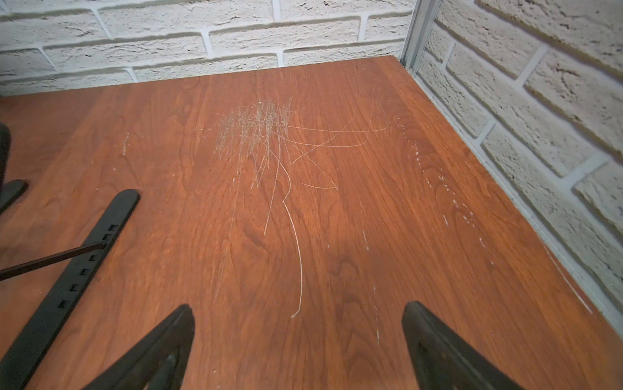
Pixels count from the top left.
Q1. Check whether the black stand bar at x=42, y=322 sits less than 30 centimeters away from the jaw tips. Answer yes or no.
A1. Yes

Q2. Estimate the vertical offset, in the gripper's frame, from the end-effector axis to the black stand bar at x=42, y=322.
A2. 9.8 centimeters down

